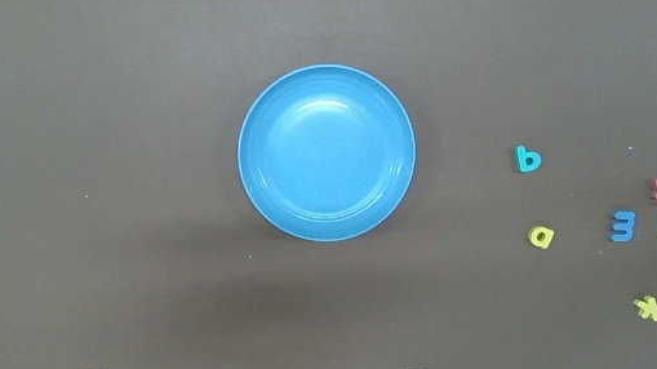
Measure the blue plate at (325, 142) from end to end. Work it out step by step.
Real size ≈ 19.6 cm
Endpoints: (238, 152), (414, 152)
Size in the image = 414 − 238 = 176 px
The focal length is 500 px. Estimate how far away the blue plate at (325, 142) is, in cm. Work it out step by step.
Depth = focal length × real size / size in the image = 500 × 19.6 / 176 = 55.7 cm
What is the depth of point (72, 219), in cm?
59.1
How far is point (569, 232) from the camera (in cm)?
59.7
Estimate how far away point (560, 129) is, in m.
0.575
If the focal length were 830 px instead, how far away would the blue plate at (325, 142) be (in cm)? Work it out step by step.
Depth = focal length × real size / size in the image = 830 × 19.6 / 176 = 92.4 cm
